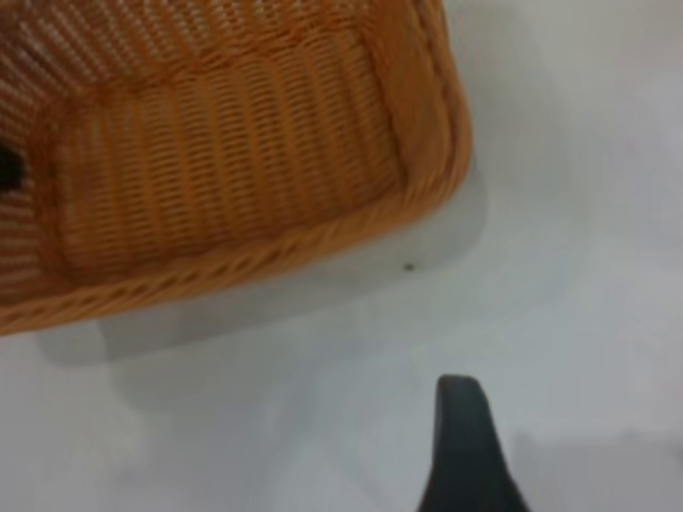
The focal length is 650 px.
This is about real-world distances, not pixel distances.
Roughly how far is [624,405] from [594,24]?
224mm

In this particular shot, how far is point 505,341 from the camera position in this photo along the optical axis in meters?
0.348

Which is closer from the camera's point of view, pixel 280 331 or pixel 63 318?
pixel 63 318

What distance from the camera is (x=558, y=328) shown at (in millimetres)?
344

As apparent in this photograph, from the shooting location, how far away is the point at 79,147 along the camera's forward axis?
44.0 cm

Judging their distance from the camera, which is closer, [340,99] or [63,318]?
[63,318]

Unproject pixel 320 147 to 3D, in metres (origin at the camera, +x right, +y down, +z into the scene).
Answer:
(-0.009, -0.071, 0.403)

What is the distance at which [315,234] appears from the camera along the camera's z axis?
0.294 m

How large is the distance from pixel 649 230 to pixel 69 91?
371mm

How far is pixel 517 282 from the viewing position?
1.169 feet

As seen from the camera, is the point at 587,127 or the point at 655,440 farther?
the point at 587,127

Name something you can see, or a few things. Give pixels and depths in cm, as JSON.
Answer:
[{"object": "basket", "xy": [213, 160], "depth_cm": 41.7}]

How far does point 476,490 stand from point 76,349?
37.5 cm

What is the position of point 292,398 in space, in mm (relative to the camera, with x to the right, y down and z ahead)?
(-24, 78, 369)

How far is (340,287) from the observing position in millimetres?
382

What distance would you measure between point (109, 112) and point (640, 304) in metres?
0.351

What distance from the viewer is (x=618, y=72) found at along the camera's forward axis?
378 millimetres

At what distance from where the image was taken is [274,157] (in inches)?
16.06
